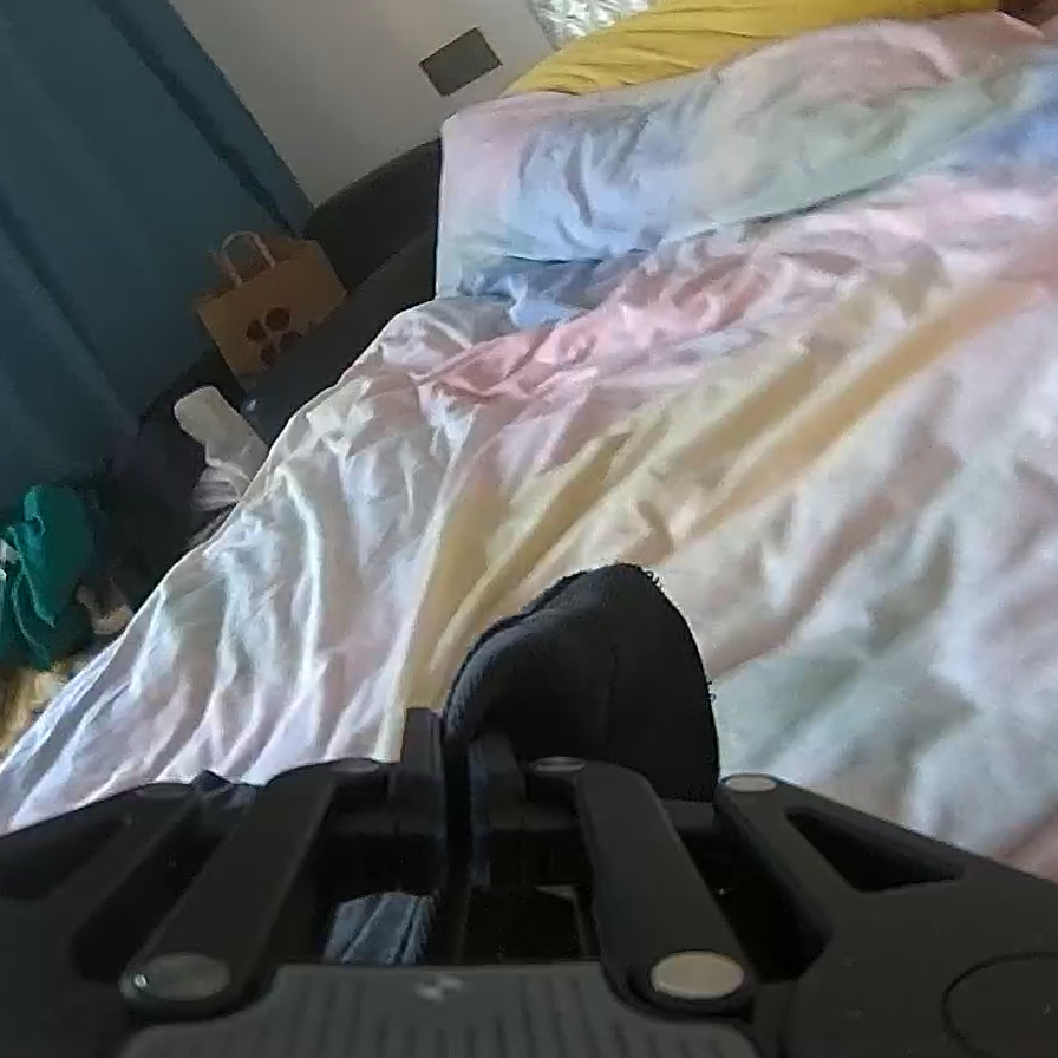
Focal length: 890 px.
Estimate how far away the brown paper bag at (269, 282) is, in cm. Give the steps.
Physical size ≈ 30.1 cm
Edge pixels: (210, 334), (316, 243)
Size in the image = √((316 − 210)² + (334 − 243)²) = 140 px
Distance from the camera = focal length × physical size ÷ size in the image = 890 × 30.1 ÷ 140 = 191.3 cm
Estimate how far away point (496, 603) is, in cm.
49.5
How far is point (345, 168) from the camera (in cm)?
203.6
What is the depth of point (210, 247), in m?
2.056
